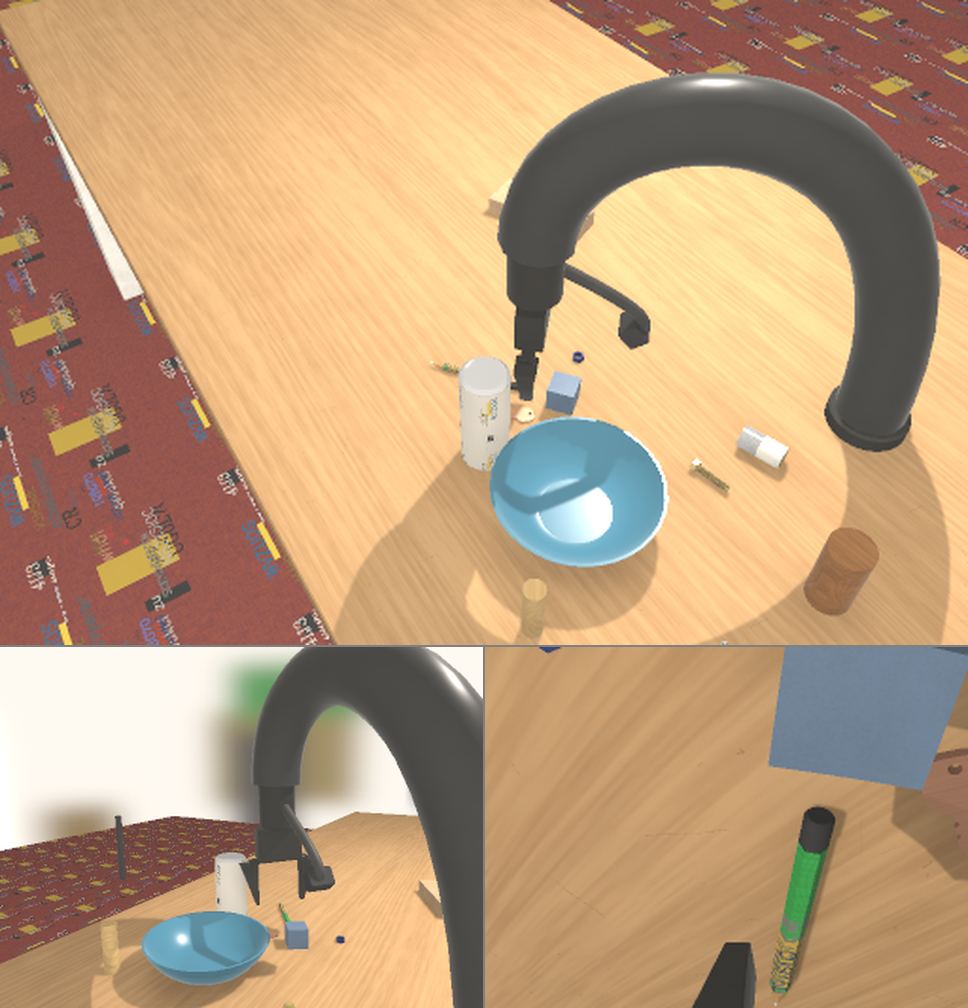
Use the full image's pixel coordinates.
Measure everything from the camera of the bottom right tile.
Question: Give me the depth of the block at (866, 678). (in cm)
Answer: 9.6 cm

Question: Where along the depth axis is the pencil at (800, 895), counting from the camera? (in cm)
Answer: 17.8 cm

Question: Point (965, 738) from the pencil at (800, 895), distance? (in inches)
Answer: 2.8 in

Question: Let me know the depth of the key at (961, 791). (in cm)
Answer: 14.5 cm

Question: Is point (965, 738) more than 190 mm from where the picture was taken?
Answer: no

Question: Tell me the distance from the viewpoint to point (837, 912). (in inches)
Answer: 7.7 in

